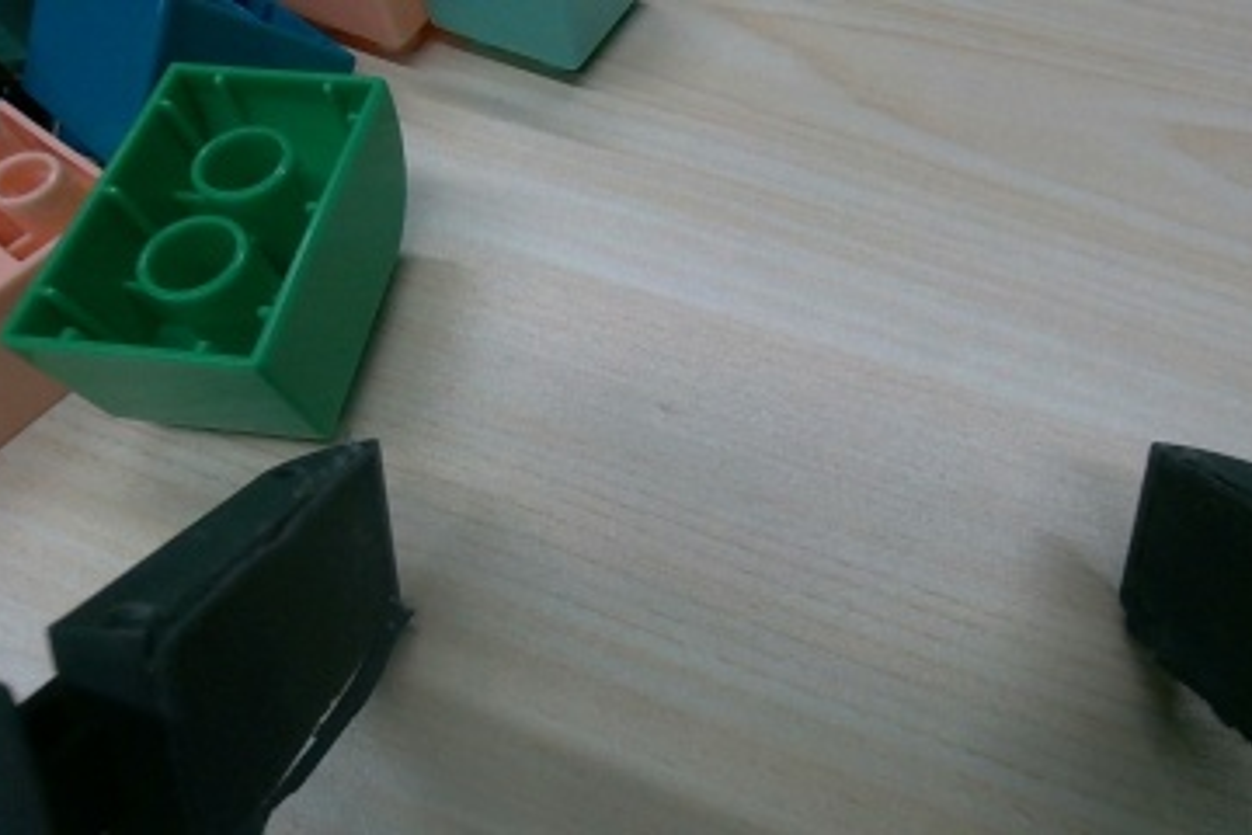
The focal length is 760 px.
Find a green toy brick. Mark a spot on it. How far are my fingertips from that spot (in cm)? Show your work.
Where the fingertips would meet: pixel (750, 461), depth ≈ 11.2 cm
Green toy brick: pixel (196, 307), depth ≈ 9.3 cm
Forward = object depth − fingertip depth = 9.3 − 11.2 = -1.9 cm
Right of the fingertips ≈ -7.0 cm
Down from the fingertips ≈ -2.0 cm
Distance = √(forward² + right² + down²) = √((-1.9)² + (-7.0)² + (-2.0)²) = 7.5 cm
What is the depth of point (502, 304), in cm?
11.9
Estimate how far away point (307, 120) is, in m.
0.111
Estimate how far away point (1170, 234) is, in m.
0.125
